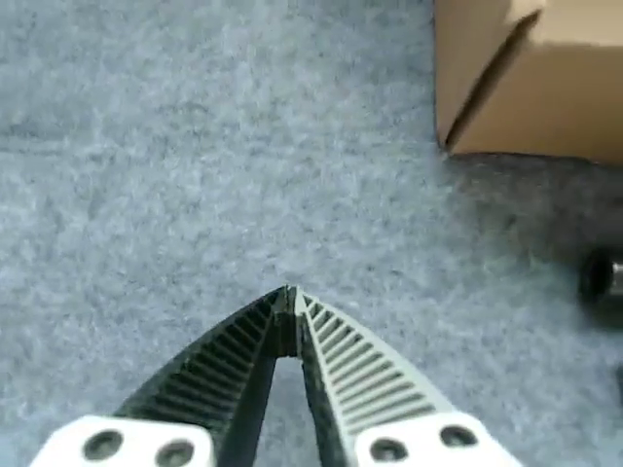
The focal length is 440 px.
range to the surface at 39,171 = 15.3 centimetres.
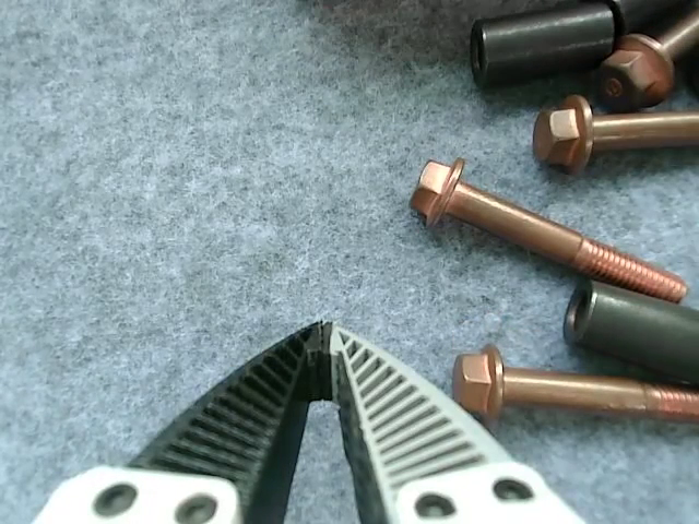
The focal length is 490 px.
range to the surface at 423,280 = 13.2 centimetres.
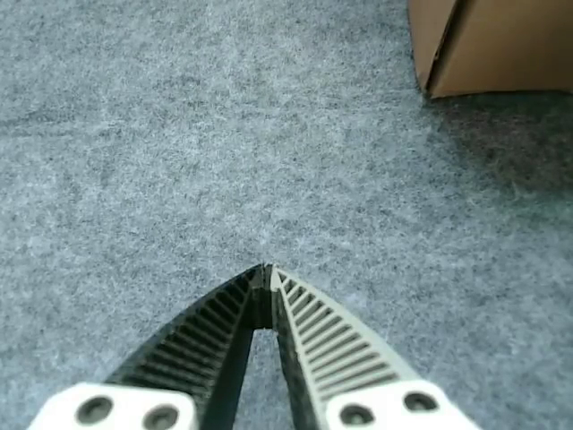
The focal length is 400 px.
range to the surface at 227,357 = 9.1 centimetres.
